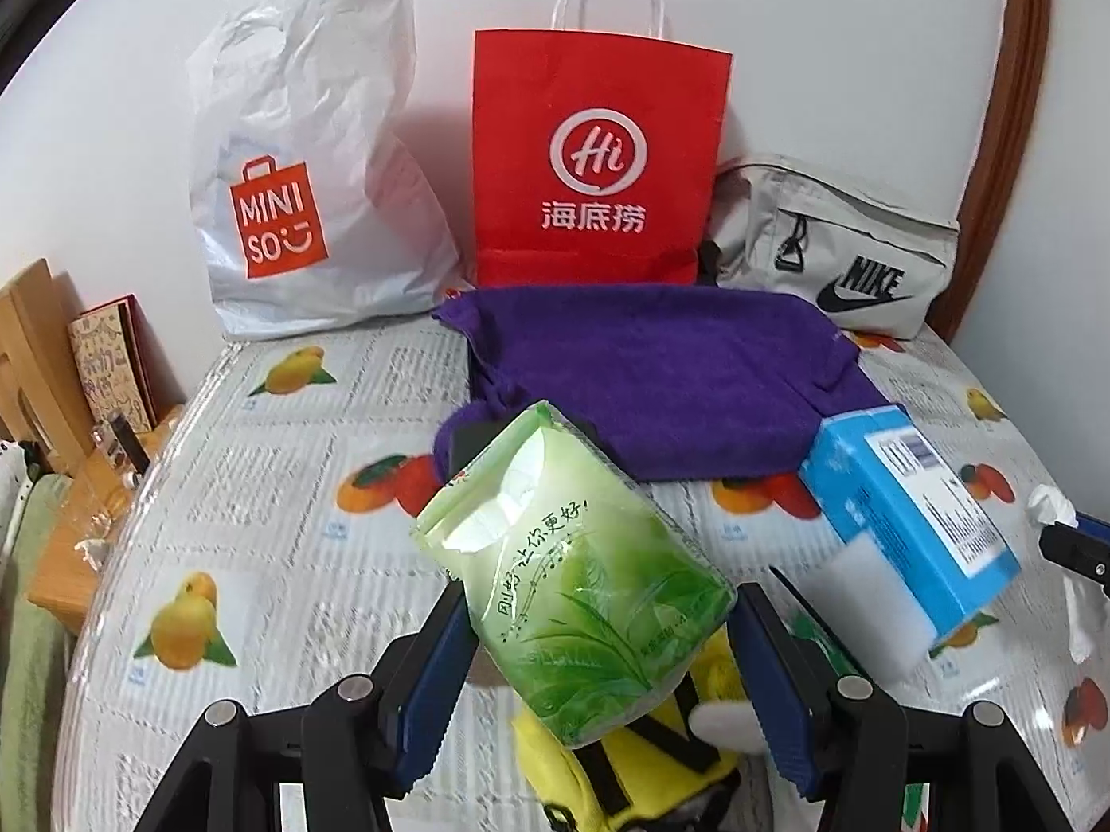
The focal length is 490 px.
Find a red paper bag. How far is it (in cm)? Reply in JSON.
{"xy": [596, 130], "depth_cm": 35.6}
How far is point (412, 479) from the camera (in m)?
0.296
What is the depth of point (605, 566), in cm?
9.7
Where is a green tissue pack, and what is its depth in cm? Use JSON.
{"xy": [592, 597], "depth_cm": 9.5}
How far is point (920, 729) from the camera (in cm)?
6.1
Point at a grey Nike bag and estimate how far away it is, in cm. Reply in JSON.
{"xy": [795, 227], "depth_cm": 44.6}
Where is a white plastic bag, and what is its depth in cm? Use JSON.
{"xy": [322, 227], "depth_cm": 30.5}
